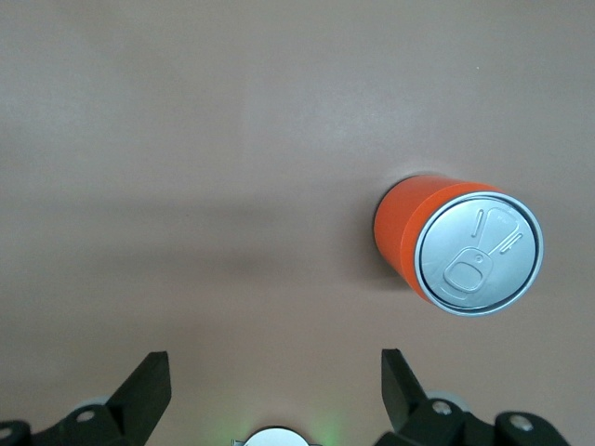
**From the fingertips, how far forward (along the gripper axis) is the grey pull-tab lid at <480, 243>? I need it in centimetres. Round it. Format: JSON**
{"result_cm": 28}

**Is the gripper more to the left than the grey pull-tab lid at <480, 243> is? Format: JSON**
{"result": true}

